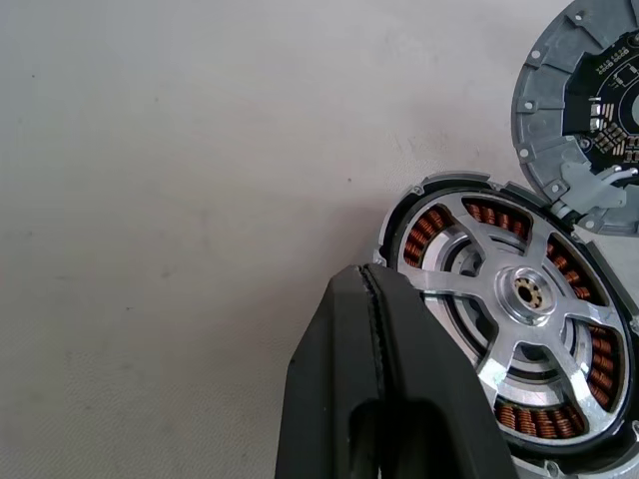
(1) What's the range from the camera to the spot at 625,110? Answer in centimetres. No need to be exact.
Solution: The depth is 13 cm.
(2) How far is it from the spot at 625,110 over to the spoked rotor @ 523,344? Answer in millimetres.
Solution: Just about 85 mm.
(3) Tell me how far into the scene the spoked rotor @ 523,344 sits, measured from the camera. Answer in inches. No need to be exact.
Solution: Depth: 5 in.
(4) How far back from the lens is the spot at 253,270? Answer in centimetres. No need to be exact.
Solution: Looks like 13 cm.
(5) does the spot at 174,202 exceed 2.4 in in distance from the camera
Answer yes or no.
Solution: yes
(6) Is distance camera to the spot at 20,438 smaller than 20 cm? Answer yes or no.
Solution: yes
